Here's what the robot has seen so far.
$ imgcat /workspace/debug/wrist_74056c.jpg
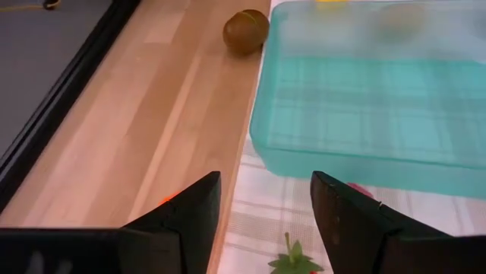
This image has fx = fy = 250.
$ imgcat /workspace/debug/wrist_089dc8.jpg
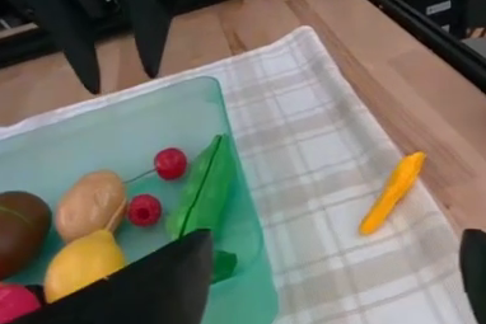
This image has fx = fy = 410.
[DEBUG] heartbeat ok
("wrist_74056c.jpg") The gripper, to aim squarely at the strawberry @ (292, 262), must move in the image down.
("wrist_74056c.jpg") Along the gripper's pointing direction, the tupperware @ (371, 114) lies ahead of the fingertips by 16.0 cm.
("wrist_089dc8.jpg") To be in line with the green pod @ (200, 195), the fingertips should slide 7.5 cm to the left.
